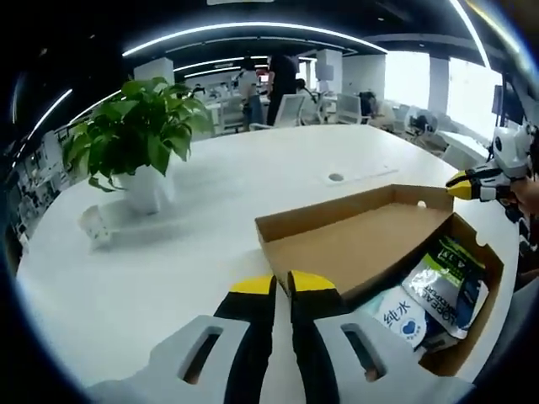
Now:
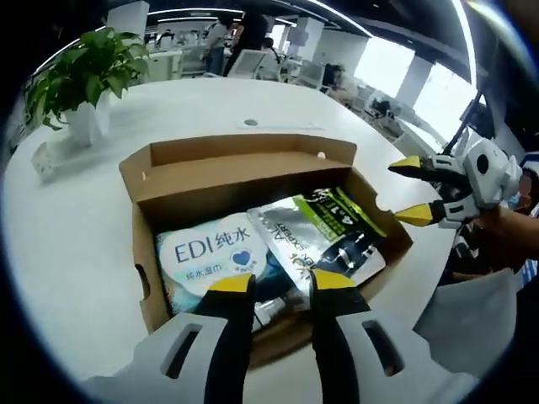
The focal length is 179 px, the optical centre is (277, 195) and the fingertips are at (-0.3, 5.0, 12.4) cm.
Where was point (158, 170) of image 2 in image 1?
[276, 246]
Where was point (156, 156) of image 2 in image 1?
[267, 232]
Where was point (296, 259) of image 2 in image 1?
[444, 312]
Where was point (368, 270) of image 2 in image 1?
[481, 301]
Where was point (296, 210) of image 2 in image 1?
[431, 270]
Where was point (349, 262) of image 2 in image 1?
[470, 299]
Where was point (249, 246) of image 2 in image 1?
[412, 315]
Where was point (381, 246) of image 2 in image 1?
[484, 277]
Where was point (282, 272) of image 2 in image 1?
[437, 325]
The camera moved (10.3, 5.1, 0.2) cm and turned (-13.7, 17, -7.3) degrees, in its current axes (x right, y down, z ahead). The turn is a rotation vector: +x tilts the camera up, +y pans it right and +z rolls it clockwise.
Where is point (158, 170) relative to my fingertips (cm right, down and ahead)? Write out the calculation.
In image 1: (276, 246)
Lens distortion: too large to triangulate
Depth by eye ≈ 22.4 cm
Right of the camera ≈ -17.8 cm
Down from the camera ≈ -3.7 cm
From the fingertips = (right, down, depth) − fingertips = (-17.8, -3.7, 22.4) − (-0.3, 5.0, 12.4) = (-17.5, -8.7, 10.0) cm
Between the fingers? no
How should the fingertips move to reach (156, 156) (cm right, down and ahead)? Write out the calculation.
In image 1: (267, 232)
Lens distortion: too large to triangulate
Depth by eye ≈ 24.1 cm
Right of the camera ≈ -20.0 cm
Down from the camera ≈ -6.3 cm
From the fingertips = (right, down, depth) − fingertips = (-20.0, -6.3, 24.1) − (-0.3, 5.0, 12.4) = (-19.7, -11.3, 11.7) cm
Between the fingers? no
